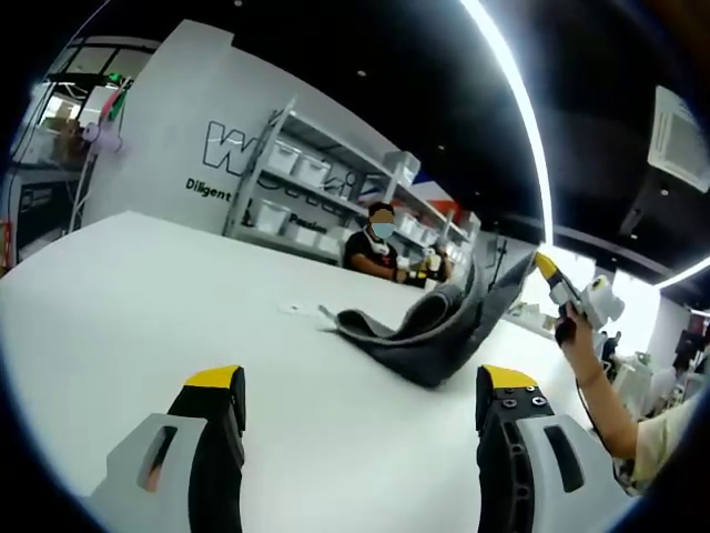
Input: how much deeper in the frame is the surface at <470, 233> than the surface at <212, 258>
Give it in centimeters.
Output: 440 cm
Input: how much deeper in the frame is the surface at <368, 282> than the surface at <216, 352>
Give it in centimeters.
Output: 89 cm
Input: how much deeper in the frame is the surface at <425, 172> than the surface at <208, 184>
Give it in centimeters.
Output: 208 cm
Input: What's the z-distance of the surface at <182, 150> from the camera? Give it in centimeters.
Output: 162 cm
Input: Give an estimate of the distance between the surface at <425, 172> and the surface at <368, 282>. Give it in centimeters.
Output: 365 cm
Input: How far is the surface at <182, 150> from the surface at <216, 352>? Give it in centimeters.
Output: 247 cm
